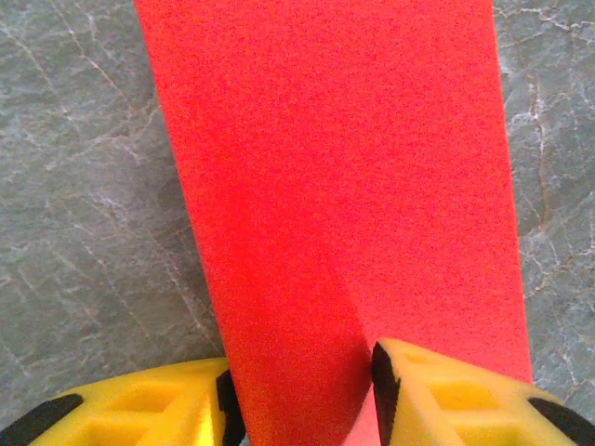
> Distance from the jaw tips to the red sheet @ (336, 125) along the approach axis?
Counting only the direction the gripper points, the red sheet @ (336, 125) is ahead of the jaw tips by 1.9 cm.
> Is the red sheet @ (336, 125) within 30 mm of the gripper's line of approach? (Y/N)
N
